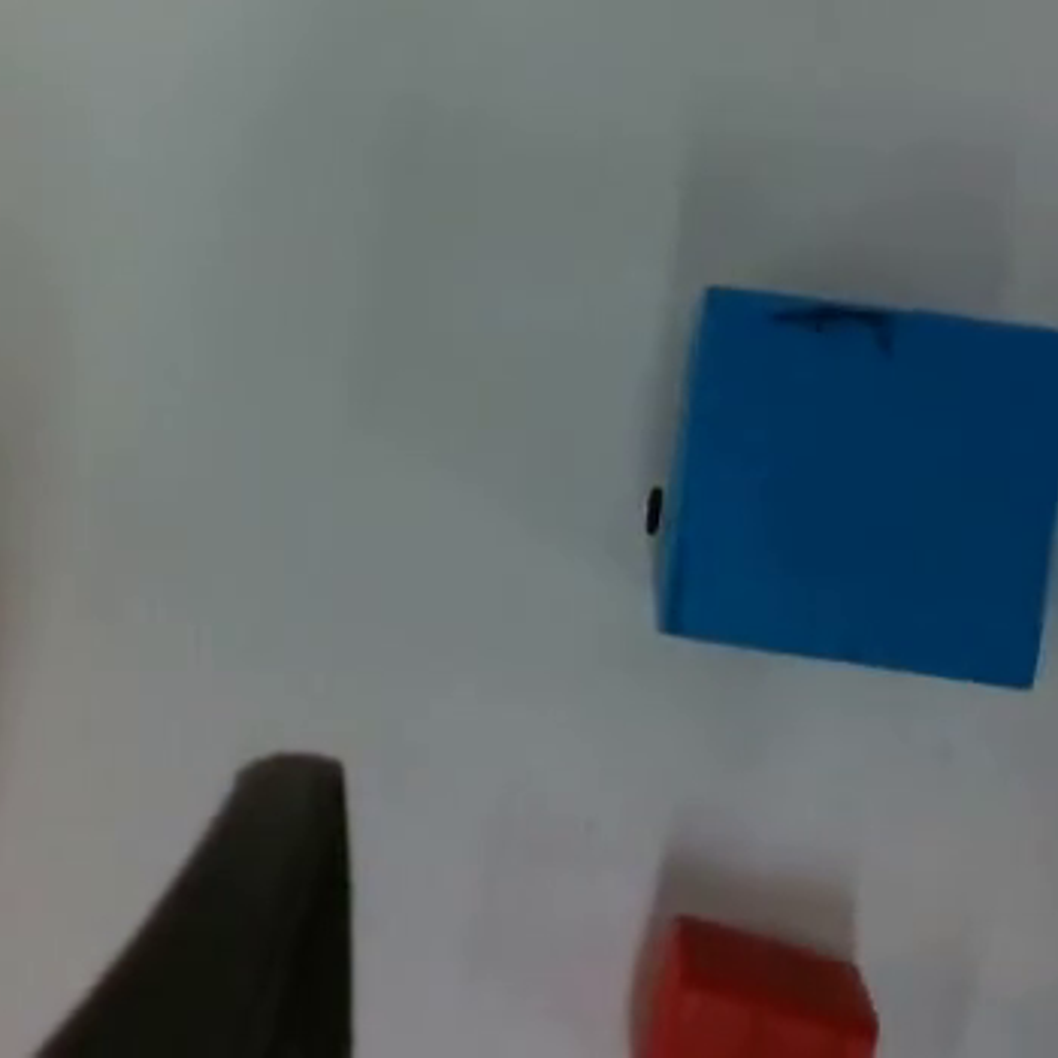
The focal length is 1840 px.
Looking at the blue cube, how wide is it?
5.1 centimetres
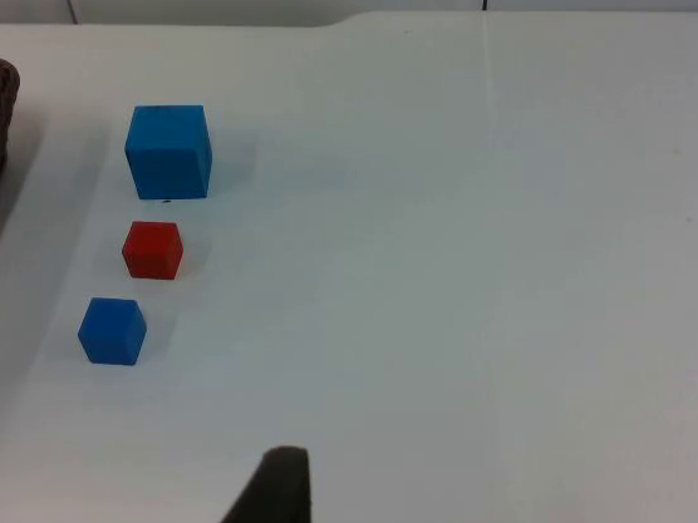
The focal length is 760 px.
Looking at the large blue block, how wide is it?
6.3 centimetres
